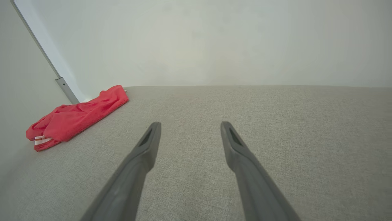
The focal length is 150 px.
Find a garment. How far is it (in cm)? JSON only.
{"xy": [76, 118], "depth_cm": 32.6}
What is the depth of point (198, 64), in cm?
56.1
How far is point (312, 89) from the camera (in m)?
0.30
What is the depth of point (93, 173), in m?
0.22
